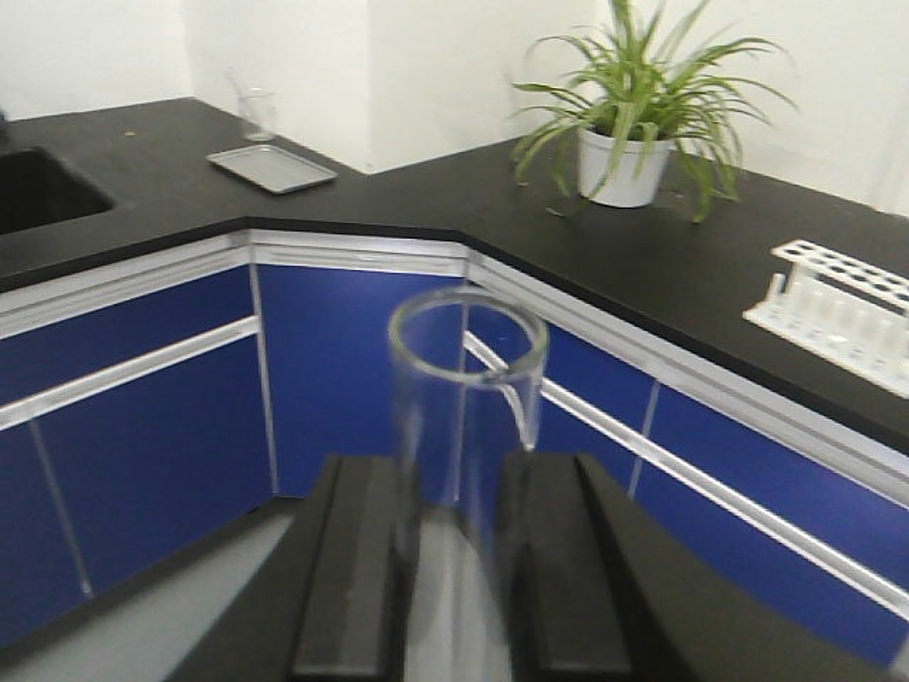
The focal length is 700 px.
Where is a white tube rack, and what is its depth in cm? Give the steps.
Position in the image: (857, 327)
Edge pixels: (823, 356), (868, 266)
Span in the image = sqrt((868 - 823)**2 + (356 - 266)**2) = 101 px
Actual span ~ 13.0 cm
Distance = focal length * actual span / span in the image = 700 * 13.0 / 101 = 90.1 cm
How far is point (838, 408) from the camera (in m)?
0.807
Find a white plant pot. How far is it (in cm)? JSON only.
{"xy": [629, 188], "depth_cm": 125.7}
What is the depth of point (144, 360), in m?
1.148
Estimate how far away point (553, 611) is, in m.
0.082
